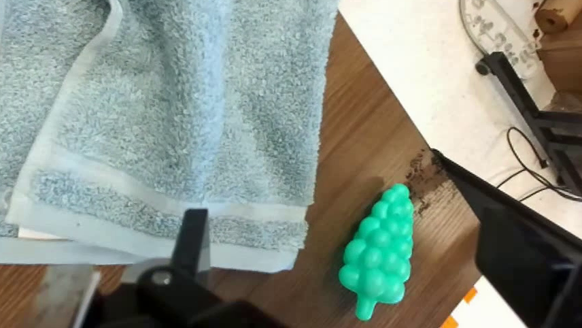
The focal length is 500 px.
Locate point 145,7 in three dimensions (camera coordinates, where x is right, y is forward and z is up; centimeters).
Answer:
(-7.0, 23.6, 7.5)

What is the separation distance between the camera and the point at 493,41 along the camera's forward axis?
50.80 inches

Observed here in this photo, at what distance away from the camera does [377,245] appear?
28.6 cm

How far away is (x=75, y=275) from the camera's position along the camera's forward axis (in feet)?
0.35

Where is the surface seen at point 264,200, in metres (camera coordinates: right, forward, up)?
(-0.015, 0.282, -0.021)

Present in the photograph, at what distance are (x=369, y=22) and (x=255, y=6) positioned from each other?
87.3 centimetres

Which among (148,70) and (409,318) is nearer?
(148,70)

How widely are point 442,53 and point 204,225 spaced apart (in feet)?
3.87

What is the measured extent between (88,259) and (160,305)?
0.16m

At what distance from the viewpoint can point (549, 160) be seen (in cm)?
148.6

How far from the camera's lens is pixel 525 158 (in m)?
1.42

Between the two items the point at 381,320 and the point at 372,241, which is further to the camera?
the point at 381,320

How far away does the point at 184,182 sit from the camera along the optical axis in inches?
10.04

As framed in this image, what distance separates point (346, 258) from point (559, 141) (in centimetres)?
127.9

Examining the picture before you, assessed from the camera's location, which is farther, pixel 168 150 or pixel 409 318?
pixel 409 318

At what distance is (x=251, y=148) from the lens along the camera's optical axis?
0.28 meters

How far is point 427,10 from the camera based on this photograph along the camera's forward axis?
1.16 metres

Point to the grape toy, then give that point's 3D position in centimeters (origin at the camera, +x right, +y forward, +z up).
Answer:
[381,245], at (5.1, 28.6, -4.6)
